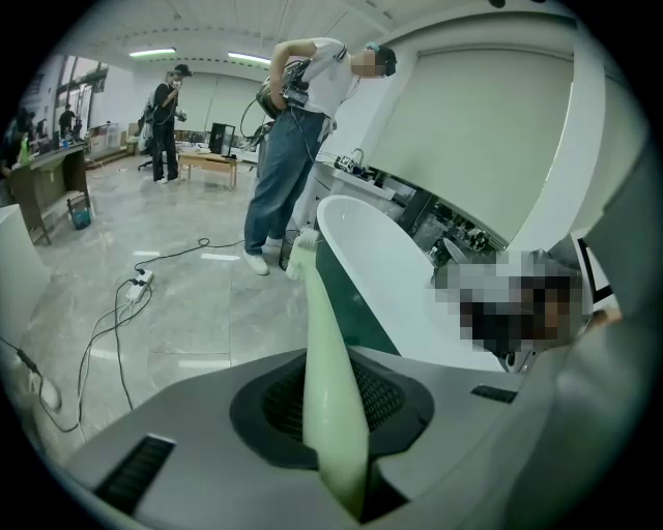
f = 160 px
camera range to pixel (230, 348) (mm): 620
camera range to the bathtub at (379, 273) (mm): 995
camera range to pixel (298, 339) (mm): 808
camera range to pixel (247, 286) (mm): 933
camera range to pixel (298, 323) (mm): 885
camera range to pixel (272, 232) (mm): 1200
